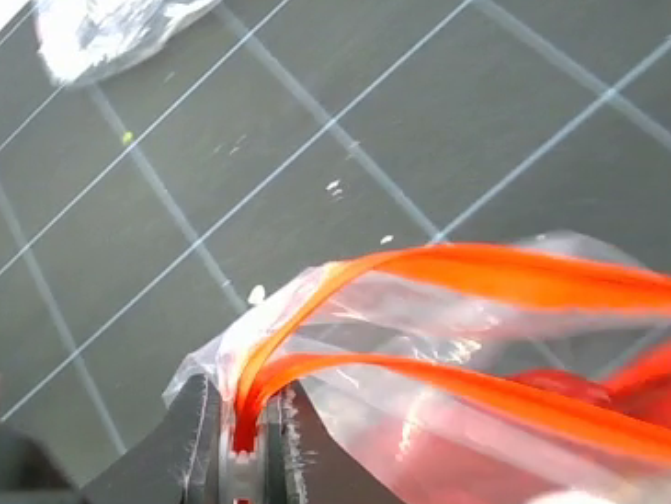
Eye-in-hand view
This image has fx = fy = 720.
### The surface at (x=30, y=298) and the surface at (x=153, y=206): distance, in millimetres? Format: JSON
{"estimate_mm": 112}

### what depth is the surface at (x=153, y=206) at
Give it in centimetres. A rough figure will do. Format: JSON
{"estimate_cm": 47}

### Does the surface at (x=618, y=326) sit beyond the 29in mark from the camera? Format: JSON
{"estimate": false}

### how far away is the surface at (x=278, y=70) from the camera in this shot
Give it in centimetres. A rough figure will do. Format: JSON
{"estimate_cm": 47}

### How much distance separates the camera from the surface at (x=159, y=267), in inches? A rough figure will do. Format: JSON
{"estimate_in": 18}

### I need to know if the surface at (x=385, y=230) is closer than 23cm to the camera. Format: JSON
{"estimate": false}

